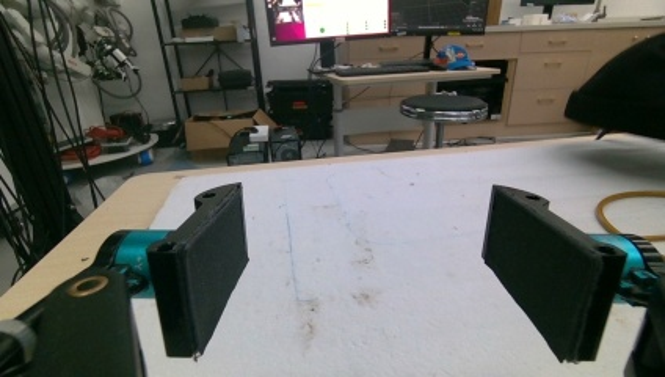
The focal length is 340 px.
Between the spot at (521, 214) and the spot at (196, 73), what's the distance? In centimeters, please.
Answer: 342 cm
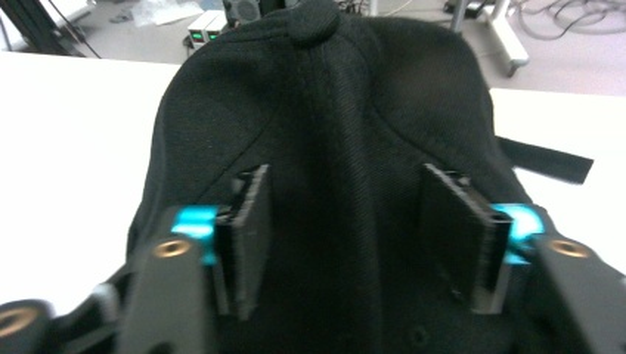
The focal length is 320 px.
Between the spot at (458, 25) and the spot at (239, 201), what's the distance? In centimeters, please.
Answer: 105 cm
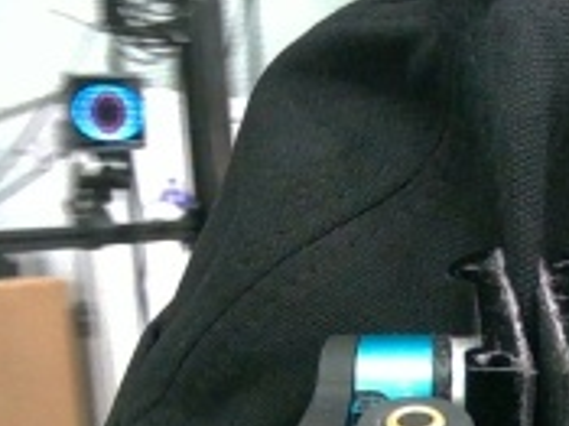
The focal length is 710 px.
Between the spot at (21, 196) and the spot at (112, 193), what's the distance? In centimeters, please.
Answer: 37 cm
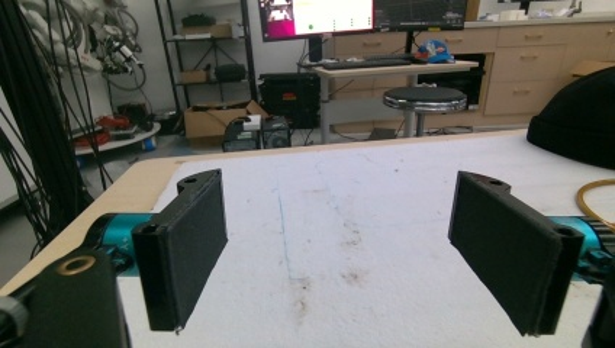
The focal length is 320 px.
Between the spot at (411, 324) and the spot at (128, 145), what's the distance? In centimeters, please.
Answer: 294 cm
